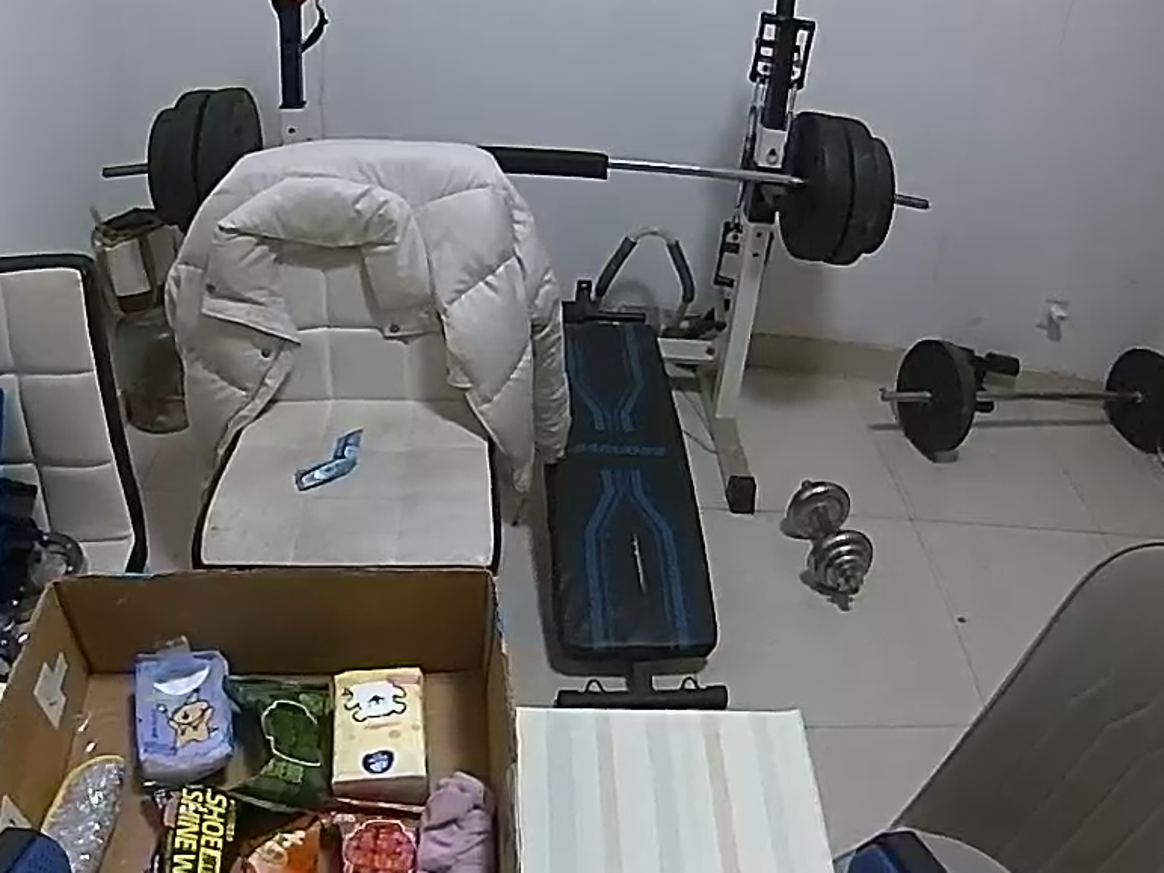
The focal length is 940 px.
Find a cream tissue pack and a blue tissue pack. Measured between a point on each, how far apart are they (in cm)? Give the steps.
Cream tissue pack: at (381, 736), depth ≈ 62.1 cm
Blue tissue pack: at (177, 712), depth ≈ 65.0 cm
Difference across the image ≈ 15.2 cm
Depth difference = 65.0 - 62.1 = 2.9 cm
Total distance = √(difference across the image² + depth difference²) = √(15.2² + 2.9²) = 15.5 cm
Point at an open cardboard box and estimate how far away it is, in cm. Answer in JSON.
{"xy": [9, 742], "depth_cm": 57.0}
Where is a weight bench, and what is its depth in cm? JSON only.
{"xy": [630, 509], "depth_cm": 172.5}
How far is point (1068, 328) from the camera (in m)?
2.201
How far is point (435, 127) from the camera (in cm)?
197.5
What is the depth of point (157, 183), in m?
1.639
